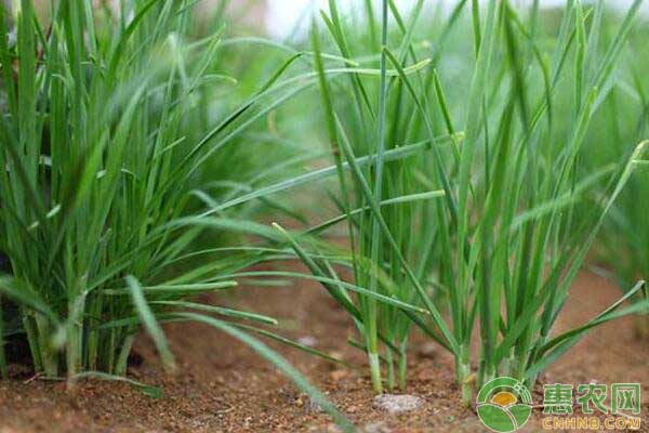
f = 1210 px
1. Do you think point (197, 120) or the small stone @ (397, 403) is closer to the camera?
small stone @ (397, 403)
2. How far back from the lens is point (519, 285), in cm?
60.7
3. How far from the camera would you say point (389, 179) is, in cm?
64.4
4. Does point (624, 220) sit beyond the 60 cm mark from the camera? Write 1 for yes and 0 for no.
1
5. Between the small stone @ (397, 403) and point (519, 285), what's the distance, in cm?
9.1
